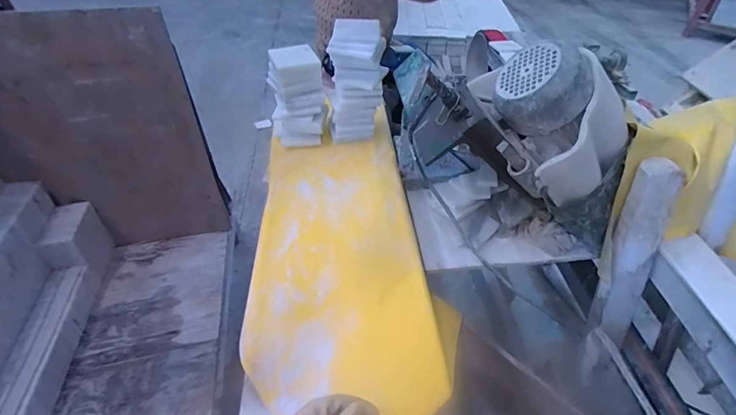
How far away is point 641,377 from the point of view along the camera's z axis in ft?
2.73

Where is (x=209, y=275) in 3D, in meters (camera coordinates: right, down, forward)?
(-0.576, 0.247, 1.359)

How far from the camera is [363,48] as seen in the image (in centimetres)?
79.2

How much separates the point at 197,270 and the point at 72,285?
360 mm

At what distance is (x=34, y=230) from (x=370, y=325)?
1214 millimetres

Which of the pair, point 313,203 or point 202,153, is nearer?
point 313,203

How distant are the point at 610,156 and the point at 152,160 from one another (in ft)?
4.66

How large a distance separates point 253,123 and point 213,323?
59.63 inches

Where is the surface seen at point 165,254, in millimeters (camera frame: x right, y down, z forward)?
(-776, 181, 1440)

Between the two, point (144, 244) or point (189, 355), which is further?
point (144, 244)

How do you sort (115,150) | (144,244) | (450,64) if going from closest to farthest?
(115,150) → (144,244) → (450,64)

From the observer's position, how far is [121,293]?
1311 millimetres

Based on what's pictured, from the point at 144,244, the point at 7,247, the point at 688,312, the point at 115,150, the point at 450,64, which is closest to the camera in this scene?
the point at 688,312

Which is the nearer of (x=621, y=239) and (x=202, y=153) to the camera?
(x=621, y=239)

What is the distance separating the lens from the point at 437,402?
523 mm

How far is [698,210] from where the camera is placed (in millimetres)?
741

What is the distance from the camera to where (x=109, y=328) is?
122.2cm

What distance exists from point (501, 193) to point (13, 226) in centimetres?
137.2

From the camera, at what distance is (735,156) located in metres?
0.67

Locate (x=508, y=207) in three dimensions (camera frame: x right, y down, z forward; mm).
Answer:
(329, 0, 847)

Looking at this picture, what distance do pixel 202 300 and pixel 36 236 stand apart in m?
0.55

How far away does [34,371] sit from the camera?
3.309 feet

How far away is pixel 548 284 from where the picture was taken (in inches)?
61.34
